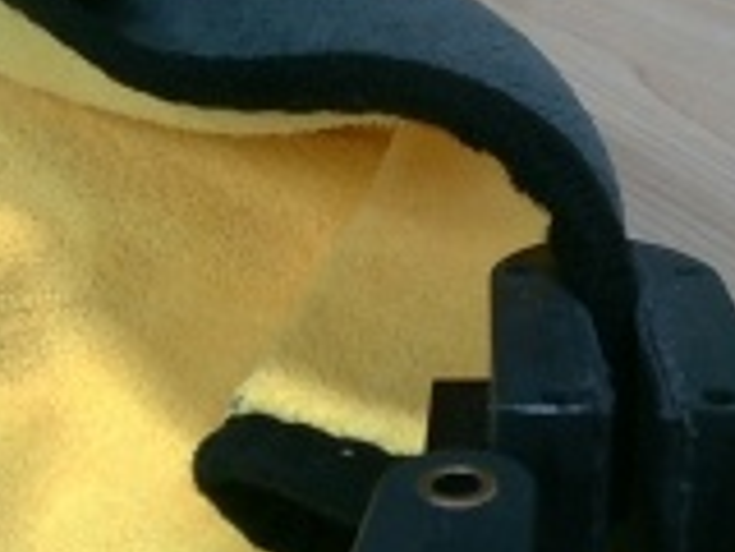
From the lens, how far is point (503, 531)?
0.219ft

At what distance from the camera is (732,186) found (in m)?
0.215

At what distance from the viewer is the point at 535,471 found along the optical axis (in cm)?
7.8

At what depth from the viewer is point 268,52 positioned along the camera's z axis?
112 mm

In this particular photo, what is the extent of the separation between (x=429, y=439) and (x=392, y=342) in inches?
2.33

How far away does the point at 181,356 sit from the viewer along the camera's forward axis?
19.4cm

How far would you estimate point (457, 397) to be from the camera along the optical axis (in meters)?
0.093

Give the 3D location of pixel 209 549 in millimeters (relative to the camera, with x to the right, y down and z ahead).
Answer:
(-27, 48, 182)

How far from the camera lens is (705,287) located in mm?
98

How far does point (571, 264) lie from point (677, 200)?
0.130 meters

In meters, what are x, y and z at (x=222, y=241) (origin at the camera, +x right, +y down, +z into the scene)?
(-0.026, -0.006, 0.188)

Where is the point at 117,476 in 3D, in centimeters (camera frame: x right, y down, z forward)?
(-4.5, 3.7, 19.2)

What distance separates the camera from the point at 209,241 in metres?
0.189

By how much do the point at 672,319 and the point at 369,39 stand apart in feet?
0.144

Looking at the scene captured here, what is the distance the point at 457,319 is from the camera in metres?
0.147
